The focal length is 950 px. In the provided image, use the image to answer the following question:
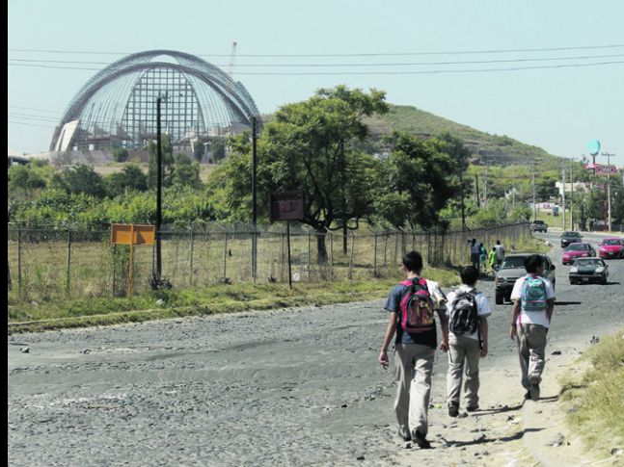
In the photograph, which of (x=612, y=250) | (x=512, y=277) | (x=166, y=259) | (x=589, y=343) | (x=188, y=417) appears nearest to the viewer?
(x=188, y=417)

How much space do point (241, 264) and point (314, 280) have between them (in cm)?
477

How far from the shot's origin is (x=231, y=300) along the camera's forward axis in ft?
101

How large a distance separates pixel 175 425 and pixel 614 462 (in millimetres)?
4848

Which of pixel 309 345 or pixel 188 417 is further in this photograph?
pixel 309 345

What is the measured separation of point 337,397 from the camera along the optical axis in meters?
12.5

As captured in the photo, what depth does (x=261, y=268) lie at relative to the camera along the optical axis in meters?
37.3

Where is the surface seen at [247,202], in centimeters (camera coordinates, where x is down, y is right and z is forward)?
(-168, -352, 5197)

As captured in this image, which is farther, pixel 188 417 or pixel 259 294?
pixel 259 294

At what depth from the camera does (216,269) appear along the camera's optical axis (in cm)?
3600

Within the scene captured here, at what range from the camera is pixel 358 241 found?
225 ft

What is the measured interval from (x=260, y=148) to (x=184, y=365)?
3546 cm

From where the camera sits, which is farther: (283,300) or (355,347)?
(283,300)

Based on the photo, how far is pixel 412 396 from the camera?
9.41 m

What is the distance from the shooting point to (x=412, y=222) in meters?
53.3

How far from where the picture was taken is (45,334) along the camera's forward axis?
22.0m

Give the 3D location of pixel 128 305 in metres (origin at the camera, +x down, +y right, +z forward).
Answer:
(2.07, -5.24, 27.32)

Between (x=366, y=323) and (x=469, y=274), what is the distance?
45.0 feet

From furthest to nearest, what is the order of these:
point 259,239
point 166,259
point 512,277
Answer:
point 166,259 > point 259,239 > point 512,277

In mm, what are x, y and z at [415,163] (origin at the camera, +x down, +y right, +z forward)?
(-3867, 5667, 52333)

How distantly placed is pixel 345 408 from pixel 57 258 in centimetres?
3800

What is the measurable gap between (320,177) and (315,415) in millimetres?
41023

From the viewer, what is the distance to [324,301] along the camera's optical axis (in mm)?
33248
